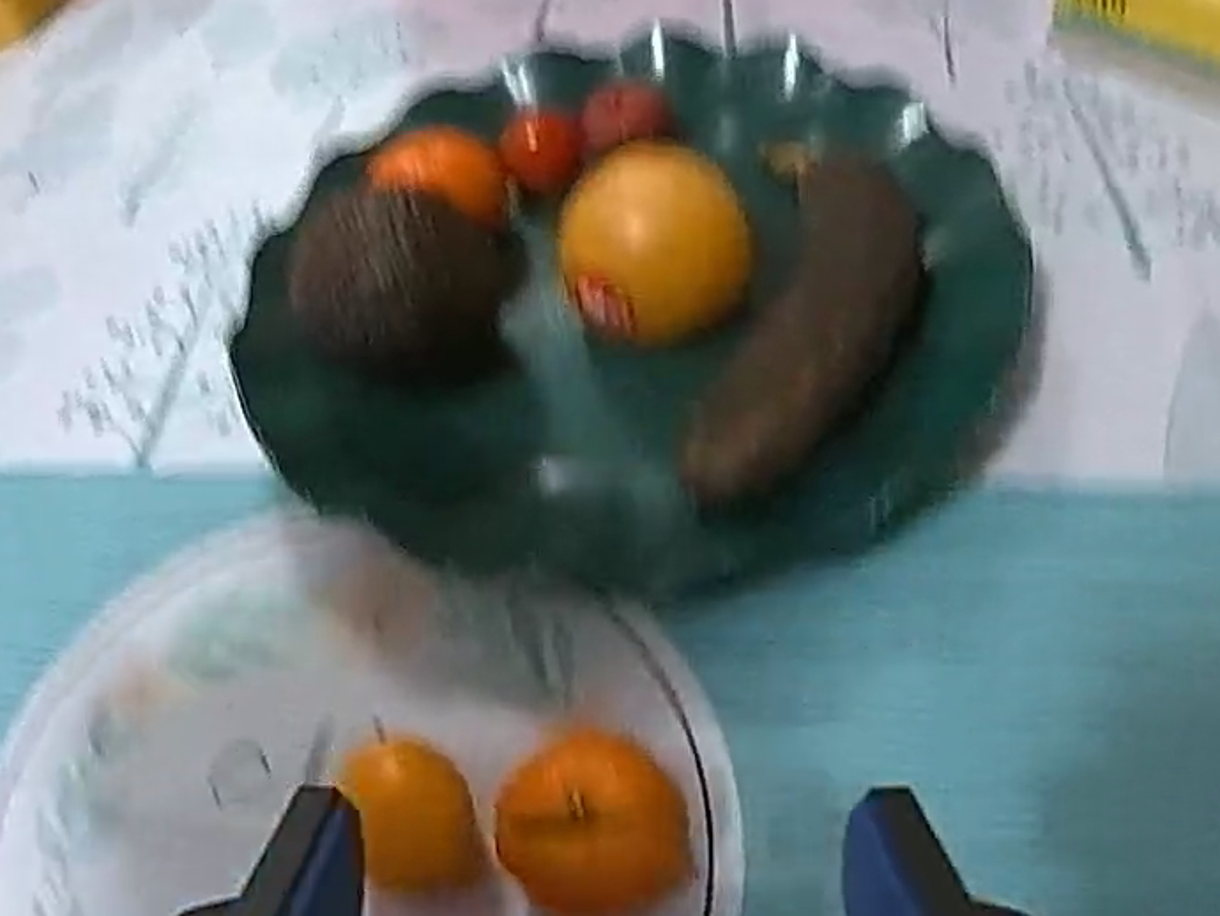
> Which way, left or right, should you tell someone standing behind the camera and facing the same way to turn so the avocado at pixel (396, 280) is straight ahead?
left
> For someone facing the lens head-on, which arm, right or left, would have to reach across their body to touch the avocado?
left
